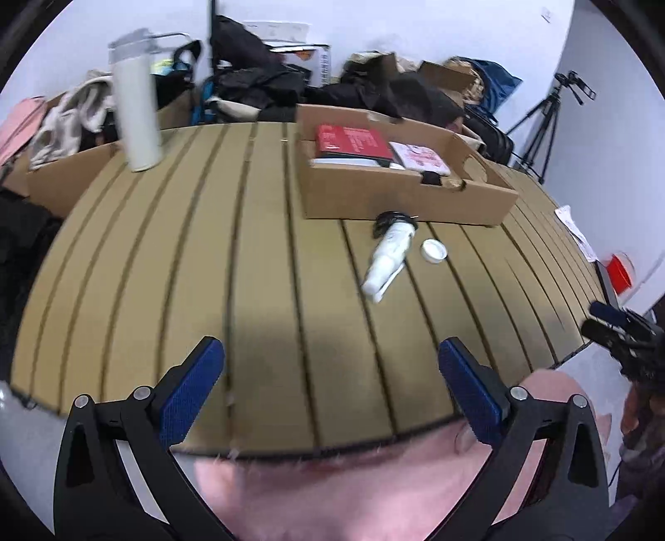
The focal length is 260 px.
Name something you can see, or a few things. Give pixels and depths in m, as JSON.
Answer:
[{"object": "cardboard box", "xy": [405, 196], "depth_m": 0.273}]

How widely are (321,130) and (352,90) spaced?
45.9 cm

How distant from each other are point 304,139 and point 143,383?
1.348ft

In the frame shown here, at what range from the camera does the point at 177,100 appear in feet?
1.76

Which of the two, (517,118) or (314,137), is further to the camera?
(517,118)

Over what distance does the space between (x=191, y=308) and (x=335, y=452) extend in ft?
0.53

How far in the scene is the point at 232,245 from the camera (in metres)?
0.24

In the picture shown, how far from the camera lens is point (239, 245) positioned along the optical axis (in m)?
0.24

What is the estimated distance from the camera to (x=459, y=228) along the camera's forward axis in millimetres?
323

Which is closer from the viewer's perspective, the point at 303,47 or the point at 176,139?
the point at 176,139

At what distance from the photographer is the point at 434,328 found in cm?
21.8

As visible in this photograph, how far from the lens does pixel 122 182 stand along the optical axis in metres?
0.28

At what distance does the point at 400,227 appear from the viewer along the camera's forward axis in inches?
10.04

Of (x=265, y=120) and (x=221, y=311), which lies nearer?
(x=221, y=311)

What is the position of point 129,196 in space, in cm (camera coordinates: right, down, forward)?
(-27.7, -9.4, 26.4)

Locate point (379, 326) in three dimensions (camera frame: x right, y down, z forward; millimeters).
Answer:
(42, 52, 212)

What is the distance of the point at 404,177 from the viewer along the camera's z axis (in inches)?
9.88

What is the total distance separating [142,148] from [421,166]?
0.45 meters
